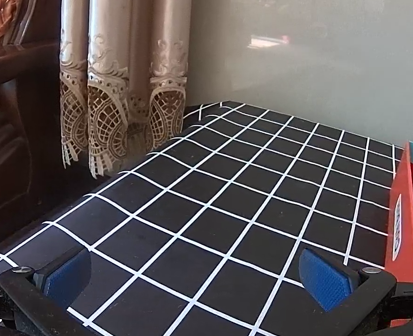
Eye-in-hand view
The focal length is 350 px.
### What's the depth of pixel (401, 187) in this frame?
around 25.0 cm

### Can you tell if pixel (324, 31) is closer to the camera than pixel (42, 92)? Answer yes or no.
yes

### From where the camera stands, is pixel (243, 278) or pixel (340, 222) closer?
pixel (243, 278)

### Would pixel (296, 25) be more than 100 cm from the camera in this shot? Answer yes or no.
no

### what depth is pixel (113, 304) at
around 18.4 cm

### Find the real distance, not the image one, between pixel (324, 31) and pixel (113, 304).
around 48.7 cm

